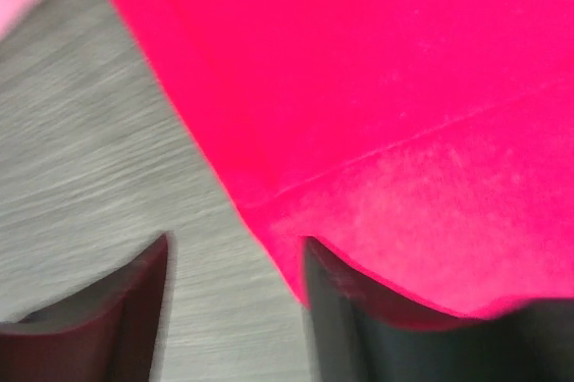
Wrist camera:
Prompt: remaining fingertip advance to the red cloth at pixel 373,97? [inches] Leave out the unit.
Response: 2.2

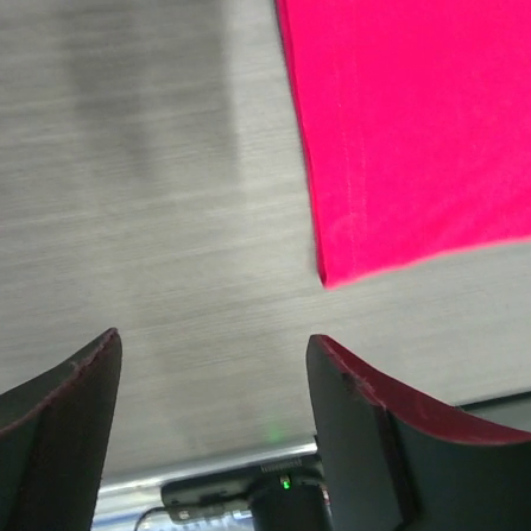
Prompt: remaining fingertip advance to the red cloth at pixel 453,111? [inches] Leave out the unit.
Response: 3.3

